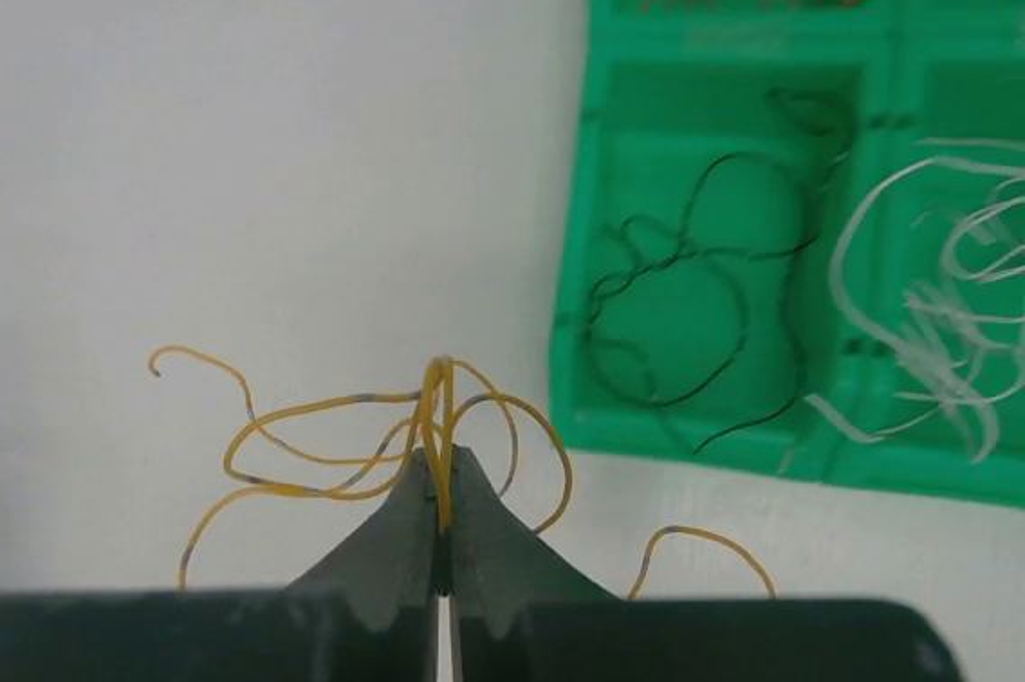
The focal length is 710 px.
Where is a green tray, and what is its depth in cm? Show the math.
Position in the image: (683, 78)
Edge pixels: (784, 474), (812, 6)
Size in pixels = sqrt((812 - 784)^2 + (474 - 6)^2) = 469 px
Physical size: about 19.2 cm
Distance from the camera = focal length * physical size / size in pixels = 710 * 19.2 / 469 = 29.1 cm
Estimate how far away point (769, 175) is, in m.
0.344
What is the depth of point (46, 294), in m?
0.458
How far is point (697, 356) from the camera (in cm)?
34.9
